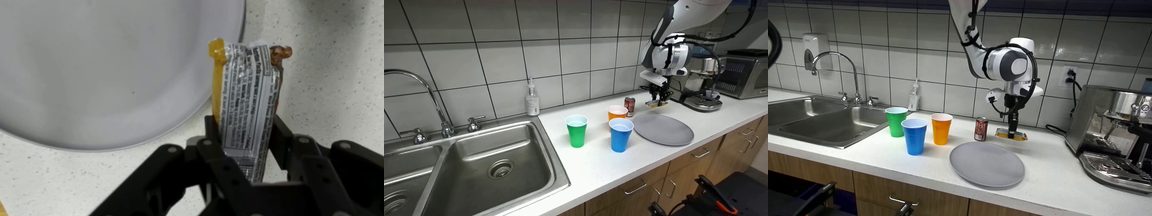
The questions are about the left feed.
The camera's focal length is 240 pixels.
distance from camera to the snack packet near (245, 98) (cm)? Roughly is fine. Just the number. 14
Say the depth of point (323, 94). [cm] Roughly is fine. Just the number. 25
Please verify whether the lens is less than 10 cm from point (101, 117). True or false? false
